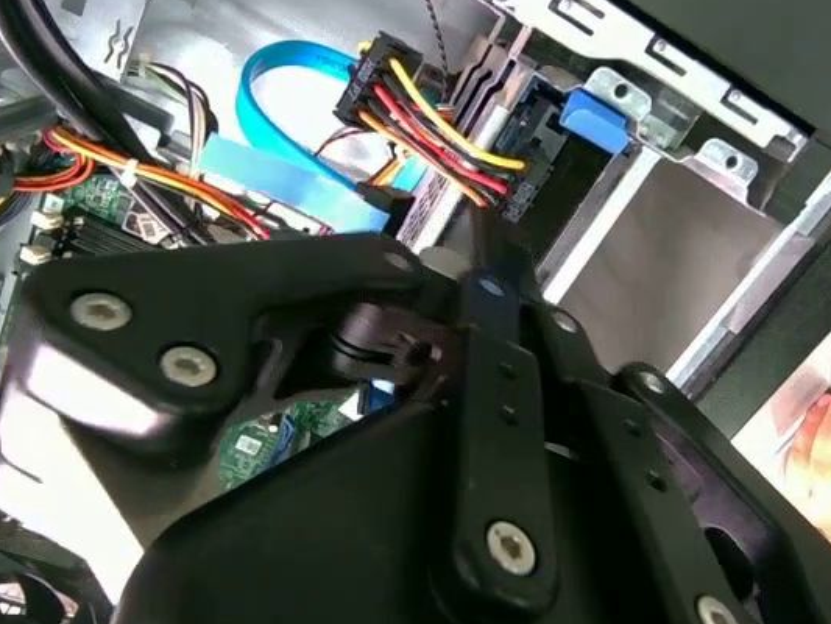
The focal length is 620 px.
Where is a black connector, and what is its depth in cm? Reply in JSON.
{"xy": [373, 70], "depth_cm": 15.4}
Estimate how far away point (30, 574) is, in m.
0.329
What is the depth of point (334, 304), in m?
0.100
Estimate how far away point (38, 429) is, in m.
0.070
